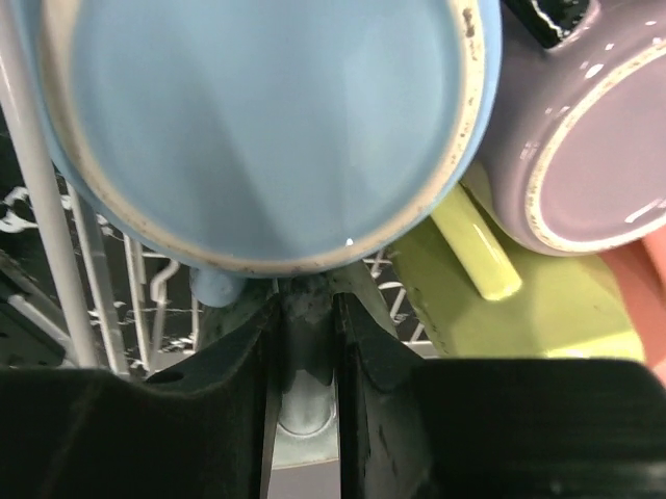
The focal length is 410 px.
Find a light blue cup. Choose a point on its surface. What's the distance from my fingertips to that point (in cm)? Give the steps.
Where the fingertips would meet: at (311, 299), depth ≈ 14.9 cm
Light blue cup: at (260, 139), depth ≈ 8.8 cm
Ahead = object depth − fingertip depth = 8.8 − 14.9 = -6.1 cm
Right of the fingertips ≈ -0.8 cm
Down from the fingertips ≈ -4.1 cm
Distance = √(ahead² + right² + down²) = √((-6.1)² + (-0.8)² + (-4.1)²) = 7.4 cm
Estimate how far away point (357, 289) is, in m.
0.136
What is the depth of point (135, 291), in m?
0.280
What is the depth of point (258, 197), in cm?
9.7
